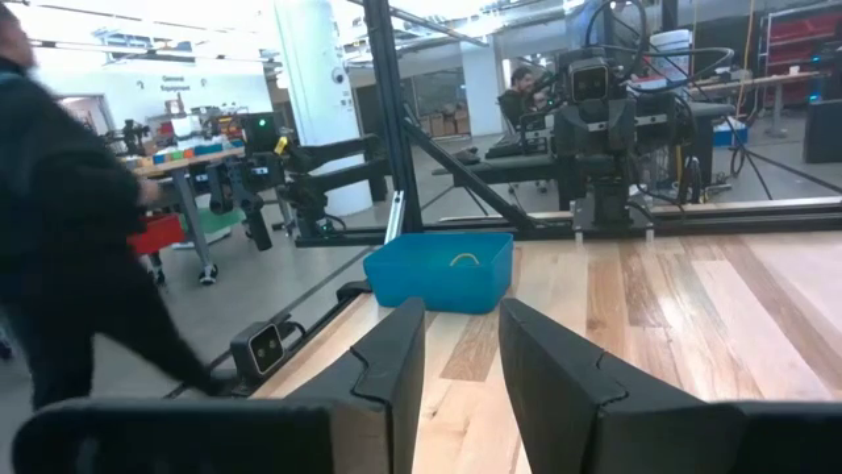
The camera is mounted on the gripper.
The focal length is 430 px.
What's the horizontal offset of the teal-blue bin at (413, 269) from the tool tip in this view?
Answer: Just about 0.024m to the left.
Given the gripper's current pointing direction, how far ahead of the fingertips is the teal-blue bin at (413, 269)?
Answer: I'd say 0.391m.
